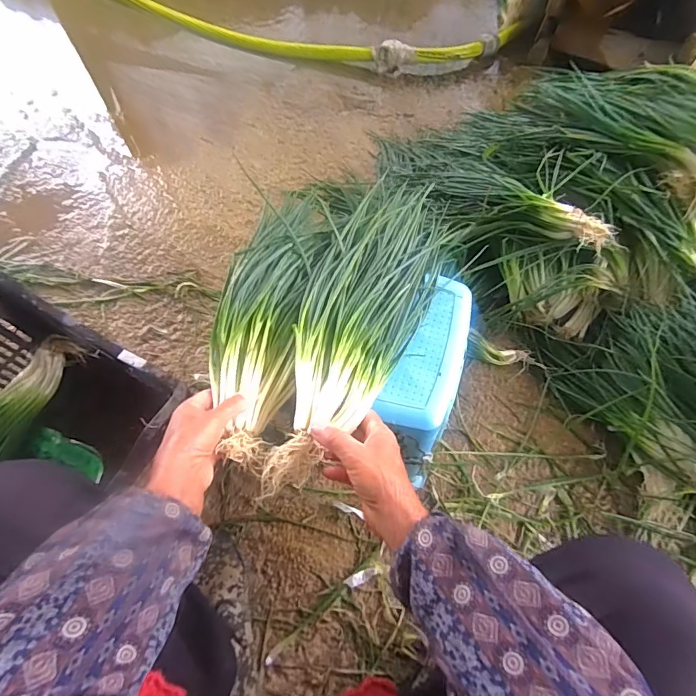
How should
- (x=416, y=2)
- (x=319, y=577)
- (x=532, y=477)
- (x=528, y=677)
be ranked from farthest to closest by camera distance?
(x=416, y=2) > (x=532, y=477) > (x=319, y=577) > (x=528, y=677)

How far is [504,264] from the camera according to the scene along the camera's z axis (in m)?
0.75

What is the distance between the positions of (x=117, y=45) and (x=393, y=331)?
4.053 ft

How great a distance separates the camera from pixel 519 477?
27.58 inches

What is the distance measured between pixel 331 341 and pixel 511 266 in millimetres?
434

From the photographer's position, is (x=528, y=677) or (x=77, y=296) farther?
(x=77, y=296)

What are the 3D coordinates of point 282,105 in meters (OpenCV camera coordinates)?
(-0.162, -0.606, 1.066)

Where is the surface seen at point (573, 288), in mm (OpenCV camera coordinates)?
(393, -104, 744)

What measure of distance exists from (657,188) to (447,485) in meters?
0.57

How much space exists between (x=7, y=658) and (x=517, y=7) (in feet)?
5.22

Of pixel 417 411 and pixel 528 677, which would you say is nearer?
pixel 528 677

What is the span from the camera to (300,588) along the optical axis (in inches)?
24.87

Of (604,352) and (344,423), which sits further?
(604,352)

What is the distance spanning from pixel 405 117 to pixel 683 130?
0.60 m

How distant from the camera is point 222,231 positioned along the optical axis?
898 millimetres

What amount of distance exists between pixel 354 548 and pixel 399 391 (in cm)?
31.1

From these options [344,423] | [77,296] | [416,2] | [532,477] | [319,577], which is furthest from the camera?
[416,2]

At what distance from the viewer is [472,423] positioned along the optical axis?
737 millimetres

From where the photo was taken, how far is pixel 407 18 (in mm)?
1456

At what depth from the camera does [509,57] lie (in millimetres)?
1239

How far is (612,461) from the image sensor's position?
0.71m

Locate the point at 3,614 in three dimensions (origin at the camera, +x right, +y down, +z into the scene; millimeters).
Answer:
(-209, 162, 260)

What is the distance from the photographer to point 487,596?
30.2 cm
